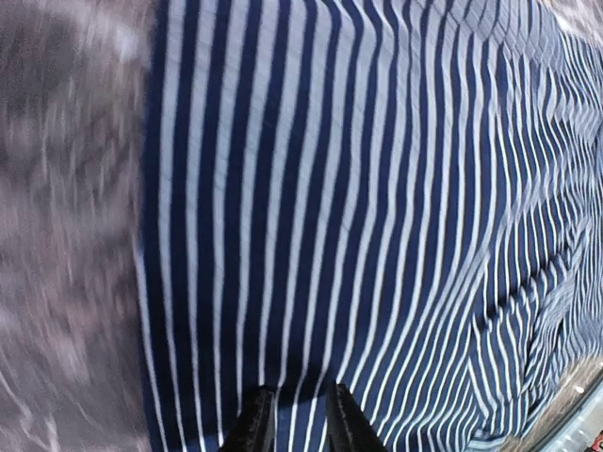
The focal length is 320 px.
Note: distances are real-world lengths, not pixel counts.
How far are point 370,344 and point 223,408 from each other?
5.4 cm

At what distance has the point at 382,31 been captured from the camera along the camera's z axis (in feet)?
0.256

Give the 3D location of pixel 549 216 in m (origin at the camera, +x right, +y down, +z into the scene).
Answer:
(0.124, -0.005, 0.122)

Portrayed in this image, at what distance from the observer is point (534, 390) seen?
162 millimetres

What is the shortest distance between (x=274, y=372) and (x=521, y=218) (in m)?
0.117

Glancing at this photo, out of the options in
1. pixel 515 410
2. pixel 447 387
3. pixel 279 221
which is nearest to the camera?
pixel 279 221

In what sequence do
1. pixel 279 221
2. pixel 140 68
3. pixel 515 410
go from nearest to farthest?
pixel 140 68, pixel 279 221, pixel 515 410

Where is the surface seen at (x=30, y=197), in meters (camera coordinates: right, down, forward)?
(-0.065, -0.007, 0.061)

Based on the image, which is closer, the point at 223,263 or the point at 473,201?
the point at 223,263

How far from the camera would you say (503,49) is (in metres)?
0.094

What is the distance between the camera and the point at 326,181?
0.086m

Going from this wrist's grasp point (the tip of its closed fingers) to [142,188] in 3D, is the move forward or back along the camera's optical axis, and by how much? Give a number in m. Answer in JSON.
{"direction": "back", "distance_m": 0.022}

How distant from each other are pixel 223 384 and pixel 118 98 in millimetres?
85

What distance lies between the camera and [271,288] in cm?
8.8

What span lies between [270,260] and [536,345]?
17.1cm

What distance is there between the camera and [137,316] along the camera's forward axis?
7.7 centimetres

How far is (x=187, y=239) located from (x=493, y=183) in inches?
4.24

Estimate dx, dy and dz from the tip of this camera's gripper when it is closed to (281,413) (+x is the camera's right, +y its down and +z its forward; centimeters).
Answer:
(-0.7, 1.0, 0.6)

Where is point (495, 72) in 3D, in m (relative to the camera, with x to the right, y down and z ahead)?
(0.076, -0.058, 0.096)

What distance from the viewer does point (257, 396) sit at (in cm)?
8.1

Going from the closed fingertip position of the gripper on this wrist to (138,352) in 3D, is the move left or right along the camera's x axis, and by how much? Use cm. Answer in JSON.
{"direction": "left", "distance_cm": 4.6}

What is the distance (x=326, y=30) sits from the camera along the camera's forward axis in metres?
0.074

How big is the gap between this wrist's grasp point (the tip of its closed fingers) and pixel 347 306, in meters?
0.033

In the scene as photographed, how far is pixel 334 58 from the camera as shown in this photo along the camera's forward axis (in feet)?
0.252

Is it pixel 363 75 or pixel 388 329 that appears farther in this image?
pixel 388 329

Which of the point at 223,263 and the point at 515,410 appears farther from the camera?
the point at 515,410
